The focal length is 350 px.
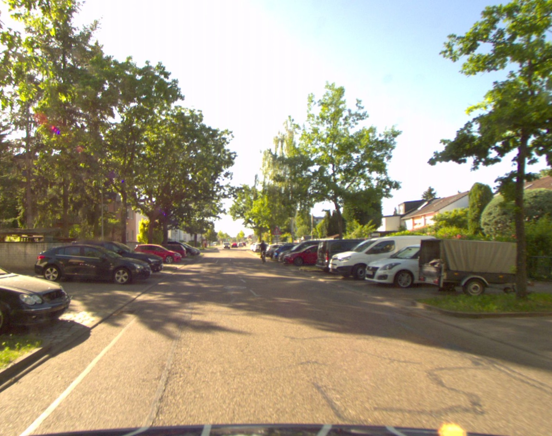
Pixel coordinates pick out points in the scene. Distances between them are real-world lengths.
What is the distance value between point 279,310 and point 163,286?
6691mm

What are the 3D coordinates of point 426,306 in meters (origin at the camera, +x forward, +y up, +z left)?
(9.43, -2.21, -3.56)

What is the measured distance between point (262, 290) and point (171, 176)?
1795cm

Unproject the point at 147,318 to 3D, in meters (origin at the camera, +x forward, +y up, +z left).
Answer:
(7.61, -2.31, 2.98)

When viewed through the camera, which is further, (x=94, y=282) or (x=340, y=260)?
(x=340, y=260)

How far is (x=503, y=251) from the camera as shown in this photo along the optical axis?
11.2 meters

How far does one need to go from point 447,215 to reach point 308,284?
1172 inches

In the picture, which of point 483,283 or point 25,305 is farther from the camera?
point 483,283

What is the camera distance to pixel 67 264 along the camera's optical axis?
1206 centimetres

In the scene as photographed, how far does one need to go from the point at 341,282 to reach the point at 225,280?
187 inches

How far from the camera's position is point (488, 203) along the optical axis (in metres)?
30.1

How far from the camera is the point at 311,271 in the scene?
65.4ft

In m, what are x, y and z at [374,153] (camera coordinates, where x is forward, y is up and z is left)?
(21.06, 3.39, -5.04)

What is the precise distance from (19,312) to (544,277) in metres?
17.0

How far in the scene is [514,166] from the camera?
9.51 meters

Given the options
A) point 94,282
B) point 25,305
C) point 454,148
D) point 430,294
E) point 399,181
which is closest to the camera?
point 25,305

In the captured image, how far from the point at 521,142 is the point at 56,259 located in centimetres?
1435

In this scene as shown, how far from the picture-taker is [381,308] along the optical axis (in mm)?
9718

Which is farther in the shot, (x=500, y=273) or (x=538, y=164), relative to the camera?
(x=500, y=273)

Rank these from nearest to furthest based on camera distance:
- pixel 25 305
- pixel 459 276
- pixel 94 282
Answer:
pixel 25 305 → pixel 459 276 → pixel 94 282

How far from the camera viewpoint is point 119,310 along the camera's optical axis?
27.6 feet

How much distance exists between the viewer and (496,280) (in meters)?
11.2

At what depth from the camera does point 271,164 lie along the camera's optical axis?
3227 cm
